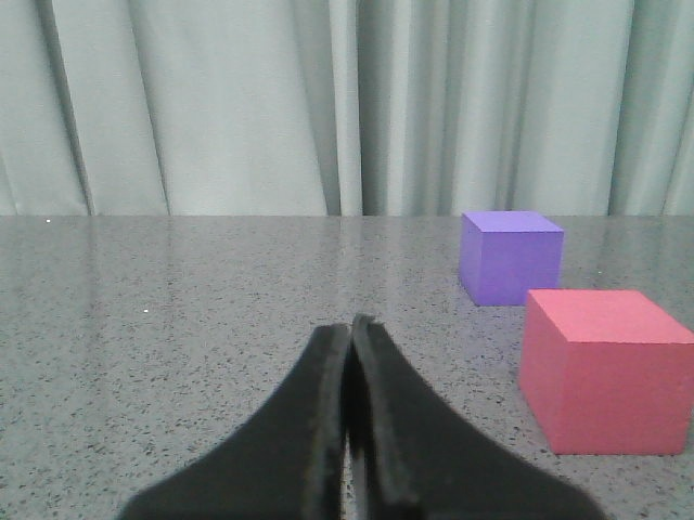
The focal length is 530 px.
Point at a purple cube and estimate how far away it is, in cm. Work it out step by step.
Pixel: (510, 248)
Opposite edges: (460, 258), (561, 258)
Apparent size = 561 - 460 = 101 px
True size ≈ 8.1 cm
Distance = focal length * true size / apparent size = 530 * 8.1 / 101 = 42.5 cm
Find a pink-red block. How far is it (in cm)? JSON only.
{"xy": [608, 360], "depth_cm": 23.7}
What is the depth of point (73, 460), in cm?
24.8
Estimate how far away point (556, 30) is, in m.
0.626
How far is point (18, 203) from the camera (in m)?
0.663
